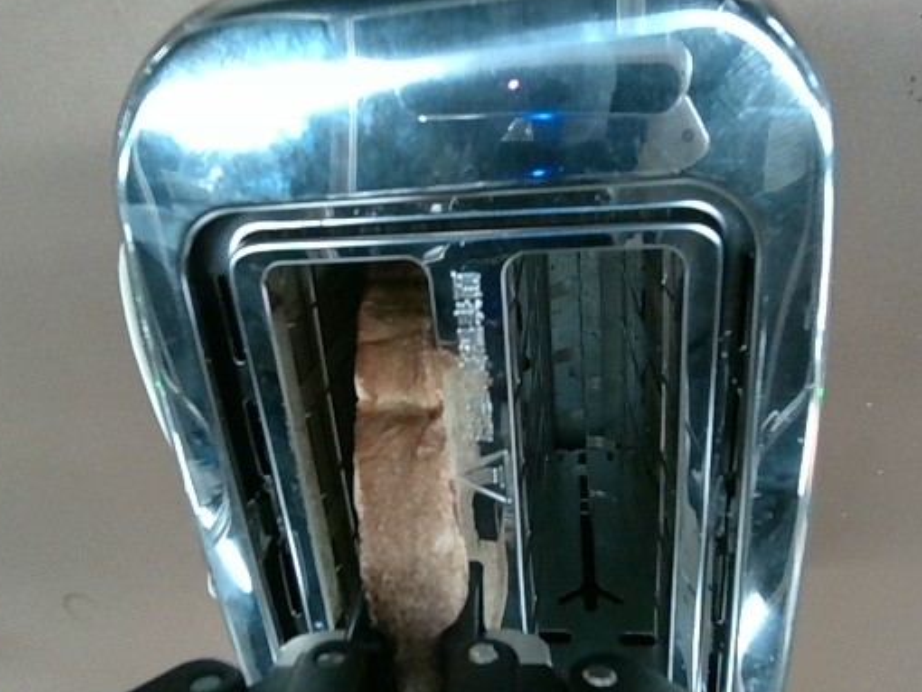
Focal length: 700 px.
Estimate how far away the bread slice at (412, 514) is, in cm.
13.0
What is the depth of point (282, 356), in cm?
15.6
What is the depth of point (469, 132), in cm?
12.9
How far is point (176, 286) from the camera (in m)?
0.151
